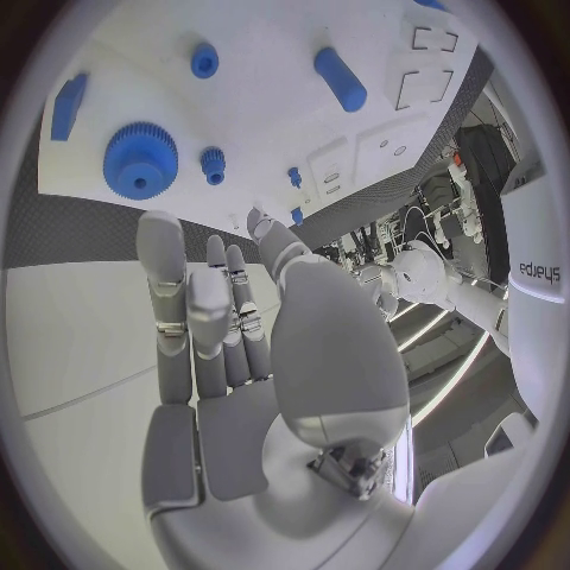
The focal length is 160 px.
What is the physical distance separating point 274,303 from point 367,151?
1281mm

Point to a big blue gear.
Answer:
(141,160)

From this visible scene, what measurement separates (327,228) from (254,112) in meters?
0.433

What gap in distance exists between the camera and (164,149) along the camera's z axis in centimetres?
8.1

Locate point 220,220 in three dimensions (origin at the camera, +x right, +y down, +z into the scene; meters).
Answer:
(-0.092, -0.080, 0.229)

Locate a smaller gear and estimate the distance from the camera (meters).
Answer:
[214, 162], 0.116 meters

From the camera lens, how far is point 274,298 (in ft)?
4.687

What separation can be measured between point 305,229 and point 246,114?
0.344 meters

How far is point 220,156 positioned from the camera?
4.69 inches

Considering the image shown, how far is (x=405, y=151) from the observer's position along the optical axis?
7.19 inches

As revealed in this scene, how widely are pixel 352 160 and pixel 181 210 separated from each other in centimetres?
23.8

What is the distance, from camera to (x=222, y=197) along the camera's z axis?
0.183 m

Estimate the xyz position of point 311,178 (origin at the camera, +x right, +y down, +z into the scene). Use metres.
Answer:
(0.045, -0.125, 0.214)

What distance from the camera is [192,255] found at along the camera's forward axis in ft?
0.998

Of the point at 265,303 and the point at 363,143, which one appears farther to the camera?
the point at 265,303

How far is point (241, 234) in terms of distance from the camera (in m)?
0.310

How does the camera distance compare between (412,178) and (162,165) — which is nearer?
(162,165)

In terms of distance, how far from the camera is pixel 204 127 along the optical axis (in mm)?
93

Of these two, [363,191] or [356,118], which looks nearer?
[356,118]
